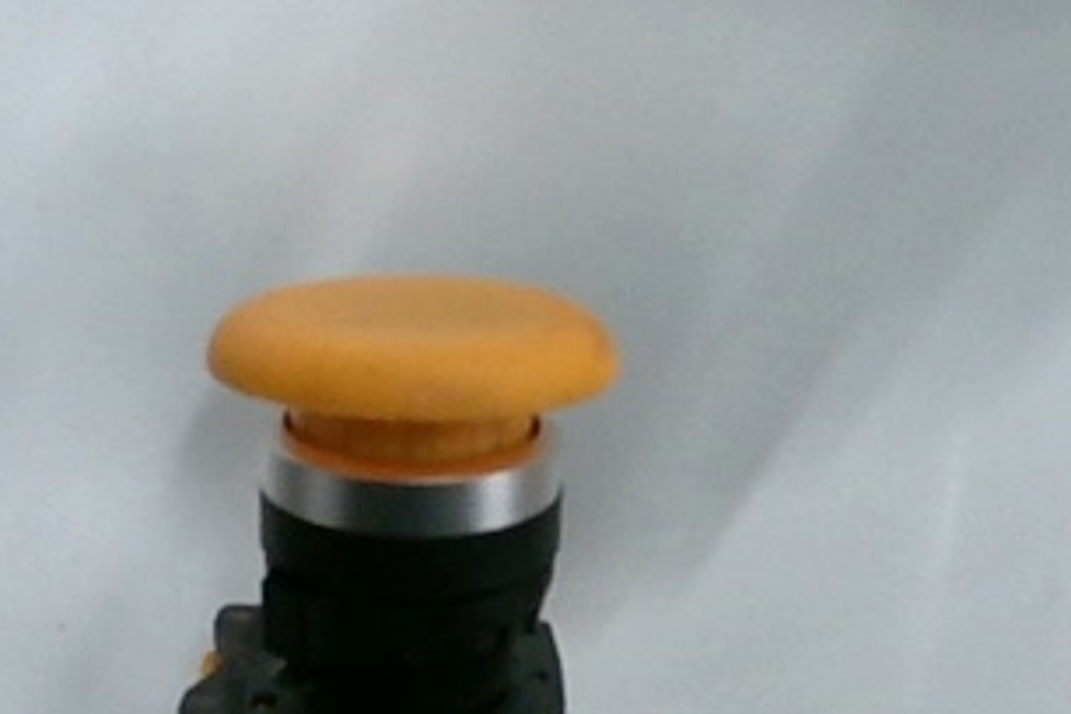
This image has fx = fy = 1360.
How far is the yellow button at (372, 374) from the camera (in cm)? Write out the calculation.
Real size ~ 4.0 cm
Endpoints: (215, 374), (614, 374)
Size in pixels = 614 - 215 = 399 px
Distance = focal length * real size / size in pixels = 1360 * 4.0 / 399 = 13.6 cm
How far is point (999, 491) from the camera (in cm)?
20.1
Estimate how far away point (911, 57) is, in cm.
18.0
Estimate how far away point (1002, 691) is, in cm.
21.2
